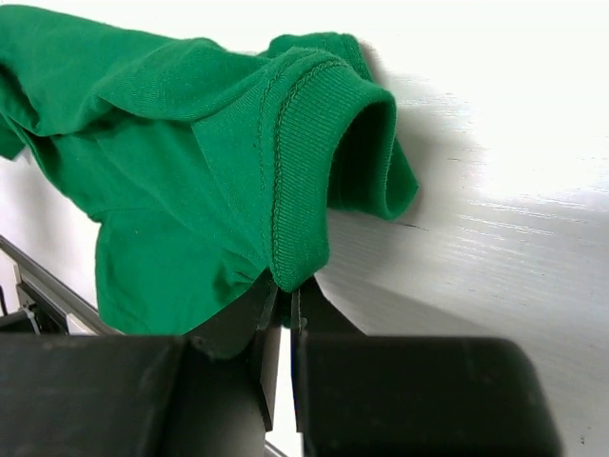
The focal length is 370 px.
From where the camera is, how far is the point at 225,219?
16.8 cm

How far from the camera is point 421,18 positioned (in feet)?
0.398

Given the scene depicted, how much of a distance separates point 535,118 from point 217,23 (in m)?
0.151

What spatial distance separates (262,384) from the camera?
0.080m

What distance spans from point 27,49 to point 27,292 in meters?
0.400

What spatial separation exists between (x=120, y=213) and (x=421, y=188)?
214 millimetres

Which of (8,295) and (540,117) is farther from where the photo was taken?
(8,295)

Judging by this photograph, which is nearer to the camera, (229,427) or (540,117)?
(229,427)

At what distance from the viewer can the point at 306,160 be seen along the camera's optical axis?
10.2 cm

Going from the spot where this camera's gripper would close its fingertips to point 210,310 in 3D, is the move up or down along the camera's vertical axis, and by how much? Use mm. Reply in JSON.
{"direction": "down", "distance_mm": 28}

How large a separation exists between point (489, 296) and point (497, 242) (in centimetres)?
1.9

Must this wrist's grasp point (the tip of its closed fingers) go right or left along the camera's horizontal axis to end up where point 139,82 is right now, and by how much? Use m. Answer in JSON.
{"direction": "left", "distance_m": 0.060}

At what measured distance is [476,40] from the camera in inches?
4.42

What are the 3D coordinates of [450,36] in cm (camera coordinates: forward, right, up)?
(11.7, 4.6, 6.3)

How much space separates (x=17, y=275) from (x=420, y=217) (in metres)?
0.629

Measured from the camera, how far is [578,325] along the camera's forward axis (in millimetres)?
110

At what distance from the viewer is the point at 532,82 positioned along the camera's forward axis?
0.105m

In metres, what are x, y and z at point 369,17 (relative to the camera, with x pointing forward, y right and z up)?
(0.132, 0.023, 0.077)

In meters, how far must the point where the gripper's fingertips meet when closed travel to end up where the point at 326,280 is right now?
0.027

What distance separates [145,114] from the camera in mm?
153

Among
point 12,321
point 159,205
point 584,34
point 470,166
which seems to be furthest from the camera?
point 12,321

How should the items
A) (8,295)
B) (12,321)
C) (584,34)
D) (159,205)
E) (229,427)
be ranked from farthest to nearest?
(8,295) > (12,321) > (159,205) > (584,34) > (229,427)

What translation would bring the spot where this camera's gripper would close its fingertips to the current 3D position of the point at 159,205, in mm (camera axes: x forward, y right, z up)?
(74, -81, 34)

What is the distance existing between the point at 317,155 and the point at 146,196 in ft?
0.532

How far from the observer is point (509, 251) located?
119 millimetres

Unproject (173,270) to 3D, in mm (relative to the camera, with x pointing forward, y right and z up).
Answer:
(236, -83, -23)

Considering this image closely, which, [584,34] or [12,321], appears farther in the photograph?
[12,321]
